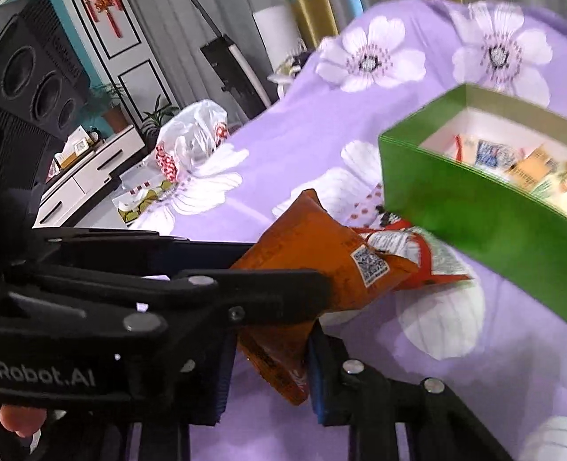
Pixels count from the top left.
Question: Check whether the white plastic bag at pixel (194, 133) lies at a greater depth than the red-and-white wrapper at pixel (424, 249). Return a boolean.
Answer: True

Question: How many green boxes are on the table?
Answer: There is one green box on the table.

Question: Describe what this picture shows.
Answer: A black robotic gripper holds a shiny orange-brown packet above a table with a purple floral cloth, next to a green box with small wrapped items inside.

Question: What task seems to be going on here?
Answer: picking up a small packet

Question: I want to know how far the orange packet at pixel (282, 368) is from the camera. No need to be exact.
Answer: 0.10 m

